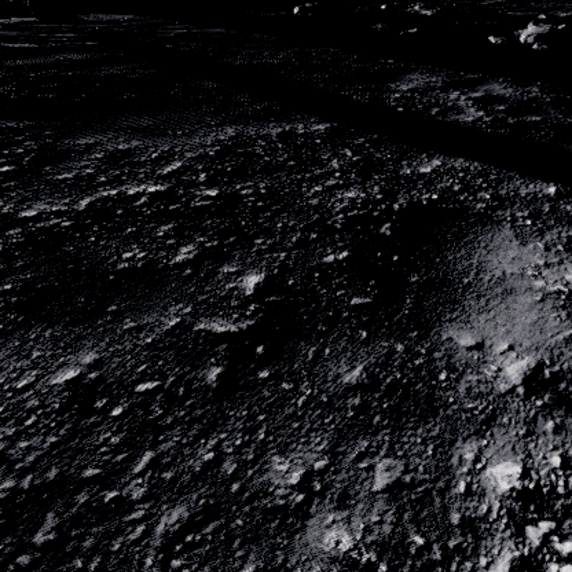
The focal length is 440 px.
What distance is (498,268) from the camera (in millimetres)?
1756

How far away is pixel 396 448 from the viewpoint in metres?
1.15

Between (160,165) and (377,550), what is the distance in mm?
2403

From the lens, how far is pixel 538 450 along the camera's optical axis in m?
1.11

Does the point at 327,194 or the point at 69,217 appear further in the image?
the point at 327,194

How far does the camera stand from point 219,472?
1130 mm

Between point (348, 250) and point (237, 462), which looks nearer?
point (237, 462)

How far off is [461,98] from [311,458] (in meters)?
4.21

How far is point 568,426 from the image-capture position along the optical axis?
115 centimetres

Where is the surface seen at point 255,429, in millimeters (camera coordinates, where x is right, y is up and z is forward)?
(-73, -373, 1219)

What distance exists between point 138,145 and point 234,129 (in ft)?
2.33

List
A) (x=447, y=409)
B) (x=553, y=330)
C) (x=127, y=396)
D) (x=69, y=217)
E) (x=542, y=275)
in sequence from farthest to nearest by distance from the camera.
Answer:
1. (x=69, y=217)
2. (x=542, y=275)
3. (x=553, y=330)
4. (x=127, y=396)
5. (x=447, y=409)

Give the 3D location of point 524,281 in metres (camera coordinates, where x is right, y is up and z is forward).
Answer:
(0.97, 0.02, 1.68)

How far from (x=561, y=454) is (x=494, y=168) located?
6.76ft

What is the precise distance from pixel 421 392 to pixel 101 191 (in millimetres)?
1972

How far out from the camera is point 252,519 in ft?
3.41

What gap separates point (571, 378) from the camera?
128 centimetres

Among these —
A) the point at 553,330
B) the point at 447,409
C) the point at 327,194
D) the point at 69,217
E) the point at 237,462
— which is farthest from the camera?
the point at 327,194

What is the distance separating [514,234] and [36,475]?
1.98m

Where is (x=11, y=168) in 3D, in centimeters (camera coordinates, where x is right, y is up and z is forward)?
(-157, 70, 271)

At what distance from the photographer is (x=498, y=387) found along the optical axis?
1.28 m

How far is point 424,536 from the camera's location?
979mm

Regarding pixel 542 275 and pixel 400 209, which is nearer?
pixel 542 275
